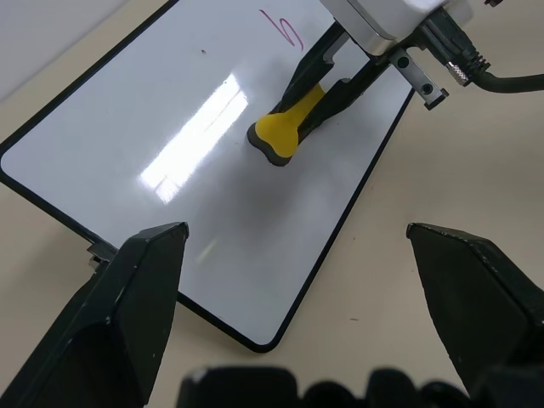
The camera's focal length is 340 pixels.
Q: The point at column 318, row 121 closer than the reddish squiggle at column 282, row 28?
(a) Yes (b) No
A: (a) Yes
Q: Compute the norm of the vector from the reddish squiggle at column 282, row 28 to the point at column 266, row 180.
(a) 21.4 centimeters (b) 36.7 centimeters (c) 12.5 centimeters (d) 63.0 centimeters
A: (c) 12.5 centimeters
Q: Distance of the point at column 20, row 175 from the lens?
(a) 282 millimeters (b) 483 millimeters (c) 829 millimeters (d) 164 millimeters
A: (d) 164 millimeters
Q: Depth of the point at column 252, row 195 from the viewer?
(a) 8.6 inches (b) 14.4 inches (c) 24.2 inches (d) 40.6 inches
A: (a) 8.6 inches
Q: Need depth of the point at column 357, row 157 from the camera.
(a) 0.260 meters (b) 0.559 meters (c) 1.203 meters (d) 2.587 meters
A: (a) 0.260 meters
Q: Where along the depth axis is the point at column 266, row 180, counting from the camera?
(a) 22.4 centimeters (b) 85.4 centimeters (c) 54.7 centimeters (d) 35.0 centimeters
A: (a) 22.4 centimeters
